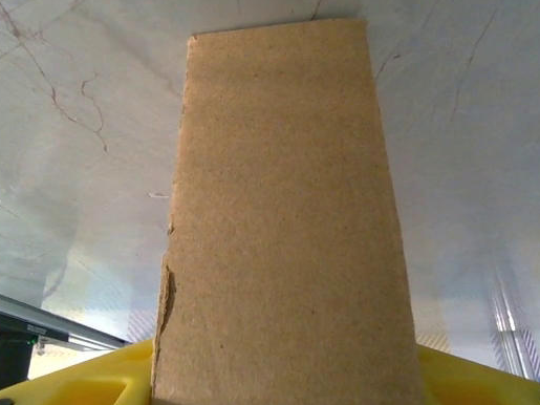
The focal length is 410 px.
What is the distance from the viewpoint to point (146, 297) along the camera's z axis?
14.07 inches

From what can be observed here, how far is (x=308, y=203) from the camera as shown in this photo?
0.075 m

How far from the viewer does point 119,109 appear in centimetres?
12.0

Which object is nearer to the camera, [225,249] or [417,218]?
[225,249]

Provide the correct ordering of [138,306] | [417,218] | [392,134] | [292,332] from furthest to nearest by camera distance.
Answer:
[138,306]
[417,218]
[392,134]
[292,332]

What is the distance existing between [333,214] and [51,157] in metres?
0.113

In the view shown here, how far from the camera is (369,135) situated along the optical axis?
0.258ft

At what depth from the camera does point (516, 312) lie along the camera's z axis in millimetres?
524

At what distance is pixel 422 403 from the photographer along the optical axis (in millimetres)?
60

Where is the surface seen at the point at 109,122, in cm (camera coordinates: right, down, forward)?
(-4.9, -2.4, 12.5)

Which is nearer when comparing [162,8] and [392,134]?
[162,8]

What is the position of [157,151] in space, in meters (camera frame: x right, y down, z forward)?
(-0.039, -0.017, 0.141)

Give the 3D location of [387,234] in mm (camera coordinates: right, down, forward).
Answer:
(20, 5, 71)

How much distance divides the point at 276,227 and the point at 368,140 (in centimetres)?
2.5

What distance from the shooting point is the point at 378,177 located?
7.5 cm

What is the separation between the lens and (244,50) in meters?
0.091

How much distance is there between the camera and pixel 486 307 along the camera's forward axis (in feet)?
1.596

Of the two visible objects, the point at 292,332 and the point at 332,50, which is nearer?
the point at 292,332

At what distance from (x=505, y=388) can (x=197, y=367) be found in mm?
50

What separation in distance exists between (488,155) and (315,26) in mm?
98

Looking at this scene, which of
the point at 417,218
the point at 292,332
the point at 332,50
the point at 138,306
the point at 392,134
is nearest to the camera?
the point at 292,332

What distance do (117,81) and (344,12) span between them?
6.1 centimetres

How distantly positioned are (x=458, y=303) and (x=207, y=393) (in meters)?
0.448
